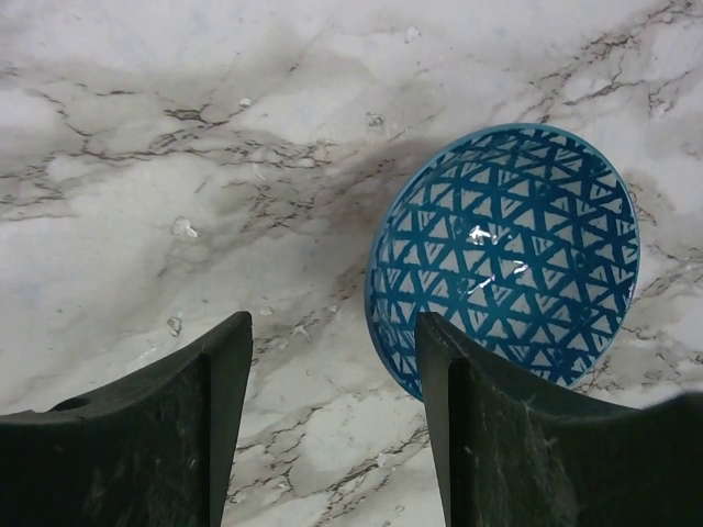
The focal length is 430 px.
Okay, pixel column 674, row 290 versus pixel column 555, row 101: which one's closer to the camera?

pixel column 555, row 101

depth from camera for pixel column 562, row 280
[cm] Digits only.

20.0

quick q: pixel column 603, row 130 under 50 centimeters from the cam?

Yes

Give the 3D distance separating pixel column 674, row 290 and pixel column 555, row 101. [cm] Digits only.

14.4

Depth estimate for pixel column 286, row 461, please. [cm] Digits only.

22.6

In this picture, how far from the camera is pixel column 376, row 49 (cm)? Digits only.

19.0

